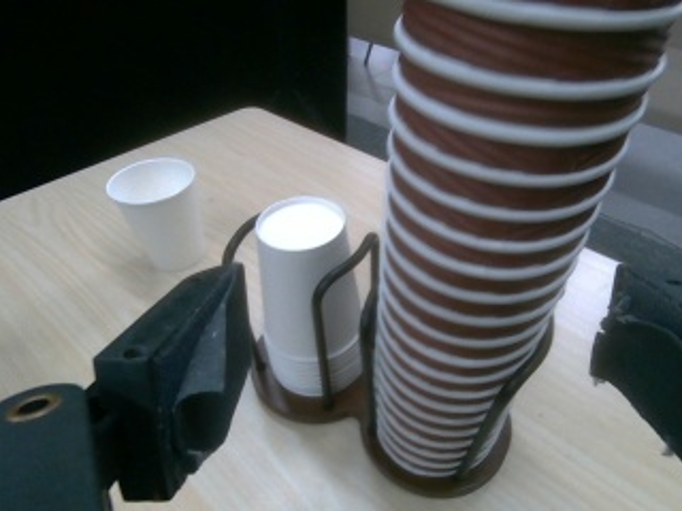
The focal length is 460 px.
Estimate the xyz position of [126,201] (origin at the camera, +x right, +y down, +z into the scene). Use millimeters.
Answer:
(-182, -47, 414)

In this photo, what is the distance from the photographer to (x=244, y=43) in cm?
133.9

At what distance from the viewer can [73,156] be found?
3.401ft

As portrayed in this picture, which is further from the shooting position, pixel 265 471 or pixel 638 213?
pixel 638 213

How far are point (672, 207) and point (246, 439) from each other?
1.804 metres

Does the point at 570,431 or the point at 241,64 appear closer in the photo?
the point at 570,431

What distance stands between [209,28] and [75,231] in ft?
2.916

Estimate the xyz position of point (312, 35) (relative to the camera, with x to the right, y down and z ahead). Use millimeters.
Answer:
(-85, -674, 1423)

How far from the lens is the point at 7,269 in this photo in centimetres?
49.0

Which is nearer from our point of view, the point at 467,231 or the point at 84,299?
the point at 467,231

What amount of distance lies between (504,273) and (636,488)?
23.1 centimetres

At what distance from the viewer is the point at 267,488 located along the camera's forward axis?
31.0 centimetres

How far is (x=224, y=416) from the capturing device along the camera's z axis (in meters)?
0.076

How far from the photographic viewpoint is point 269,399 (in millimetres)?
349

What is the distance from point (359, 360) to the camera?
0.344 meters

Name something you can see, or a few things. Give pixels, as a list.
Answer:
- round dark wire holder [431, 486]

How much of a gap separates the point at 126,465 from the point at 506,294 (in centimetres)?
14.3

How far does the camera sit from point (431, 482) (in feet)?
0.963
